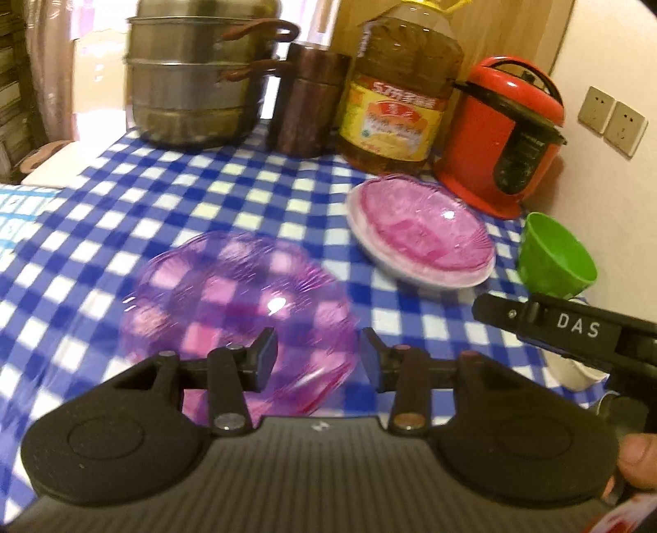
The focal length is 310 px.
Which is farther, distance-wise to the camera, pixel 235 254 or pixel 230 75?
pixel 230 75

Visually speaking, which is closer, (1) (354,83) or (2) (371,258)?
(2) (371,258)

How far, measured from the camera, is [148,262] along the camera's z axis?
0.915 feet

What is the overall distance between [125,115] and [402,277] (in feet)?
4.49

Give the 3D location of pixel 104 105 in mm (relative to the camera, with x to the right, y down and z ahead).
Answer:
(-961, -685, 983)

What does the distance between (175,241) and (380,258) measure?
0.726 ft

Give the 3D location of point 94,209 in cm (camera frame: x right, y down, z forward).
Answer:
(-28.8, -6.3, 30.9)

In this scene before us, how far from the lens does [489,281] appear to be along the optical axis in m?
0.36

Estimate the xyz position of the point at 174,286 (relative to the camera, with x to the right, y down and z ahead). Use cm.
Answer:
(-13.8, 2.7, 26.8)

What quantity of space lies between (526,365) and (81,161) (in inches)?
60.66

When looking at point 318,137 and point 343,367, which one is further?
point 318,137

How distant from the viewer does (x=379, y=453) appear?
5.0 centimetres

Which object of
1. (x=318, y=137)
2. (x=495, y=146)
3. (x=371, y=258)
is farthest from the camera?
(x=318, y=137)

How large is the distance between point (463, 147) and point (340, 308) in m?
0.38

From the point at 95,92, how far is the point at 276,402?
1474 millimetres

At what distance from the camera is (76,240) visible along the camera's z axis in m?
0.27

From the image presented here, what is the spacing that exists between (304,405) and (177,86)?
449mm

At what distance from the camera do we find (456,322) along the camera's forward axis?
12.02 inches

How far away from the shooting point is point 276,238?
351 millimetres

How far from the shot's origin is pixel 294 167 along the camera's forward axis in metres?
0.48

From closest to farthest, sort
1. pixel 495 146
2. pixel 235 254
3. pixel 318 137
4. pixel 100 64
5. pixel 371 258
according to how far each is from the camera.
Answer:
pixel 235 254 → pixel 371 258 → pixel 495 146 → pixel 318 137 → pixel 100 64

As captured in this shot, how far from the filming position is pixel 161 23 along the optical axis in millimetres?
298

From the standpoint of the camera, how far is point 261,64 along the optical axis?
0.35 m
